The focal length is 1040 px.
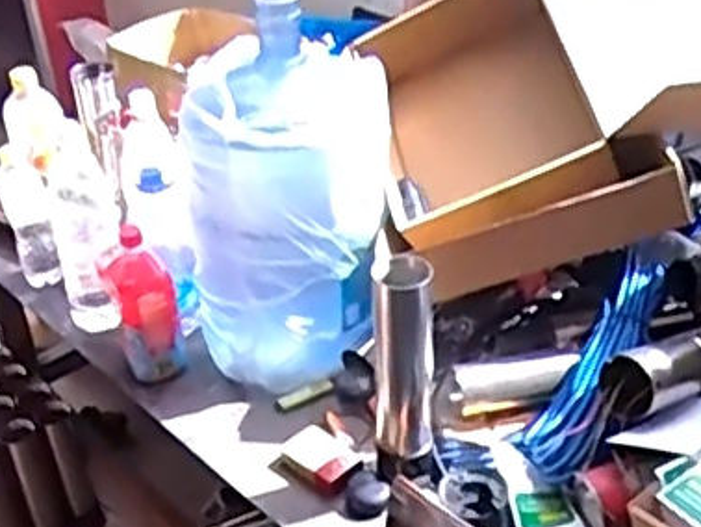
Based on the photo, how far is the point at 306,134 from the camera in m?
1.29

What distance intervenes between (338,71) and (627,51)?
446 mm

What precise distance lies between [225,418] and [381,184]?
371 millimetres

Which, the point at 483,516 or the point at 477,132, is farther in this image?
the point at 477,132

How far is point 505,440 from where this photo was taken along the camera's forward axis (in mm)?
1210

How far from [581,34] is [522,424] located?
0.59m

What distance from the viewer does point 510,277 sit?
1.27 m

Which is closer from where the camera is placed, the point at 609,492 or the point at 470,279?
the point at 609,492

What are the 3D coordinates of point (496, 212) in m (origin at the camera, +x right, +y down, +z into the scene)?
(0.177, -0.062, 1.271)

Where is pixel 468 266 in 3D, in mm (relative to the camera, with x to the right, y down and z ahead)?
(142, 4, 1252)

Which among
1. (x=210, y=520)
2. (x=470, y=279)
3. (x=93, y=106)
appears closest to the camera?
(x=470, y=279)

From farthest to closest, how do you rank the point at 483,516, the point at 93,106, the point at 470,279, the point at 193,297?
the point at 93,106, the point at 193,297, the point at 470,279, the point at 483,516

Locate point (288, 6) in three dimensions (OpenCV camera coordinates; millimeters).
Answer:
(-76, -313, 1279)

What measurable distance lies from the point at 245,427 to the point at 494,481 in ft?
1.20

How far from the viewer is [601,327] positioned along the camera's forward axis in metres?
1.25

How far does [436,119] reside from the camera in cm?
153.3

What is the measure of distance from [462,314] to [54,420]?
883 millimetres

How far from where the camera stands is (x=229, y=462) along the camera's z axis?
1293 mm

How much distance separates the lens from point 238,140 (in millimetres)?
1231

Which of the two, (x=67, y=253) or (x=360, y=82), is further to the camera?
(x=67, y=253)

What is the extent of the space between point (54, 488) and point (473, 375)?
984 millimetres

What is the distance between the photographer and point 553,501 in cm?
116.3

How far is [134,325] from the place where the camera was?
1398mm
